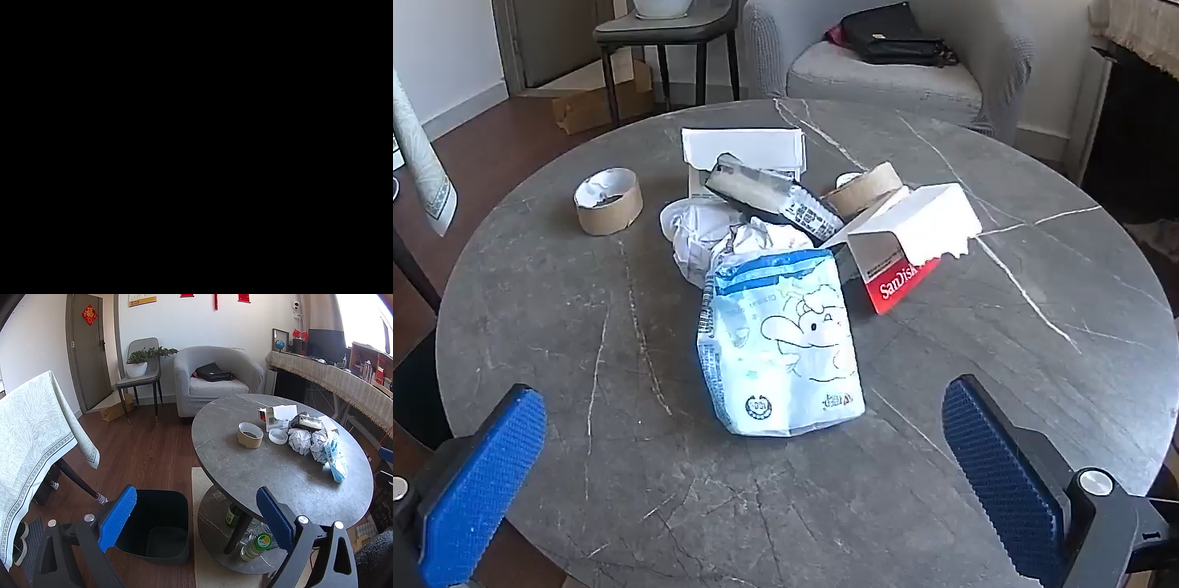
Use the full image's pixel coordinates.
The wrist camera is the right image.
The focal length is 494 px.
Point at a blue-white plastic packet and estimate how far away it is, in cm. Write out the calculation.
Pixel: (785, 349)
Endpoints: (758, 254), (792, 435)
Size in the image = sqrt((792 - 758)^2 + (435 - 254)^2) = 184 px
Real size ≈ 7.5 cm
Distance = focal length * real size / size in the image = 494 * 7.5 / 184 = 20.1 cm
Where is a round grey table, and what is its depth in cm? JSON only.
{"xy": [663, 501], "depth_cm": 16.5}
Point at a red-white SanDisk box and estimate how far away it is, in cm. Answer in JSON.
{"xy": [904, 246], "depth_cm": 21.3}
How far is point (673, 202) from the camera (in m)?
0.344
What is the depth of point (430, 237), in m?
1.256
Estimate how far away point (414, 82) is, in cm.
175.5
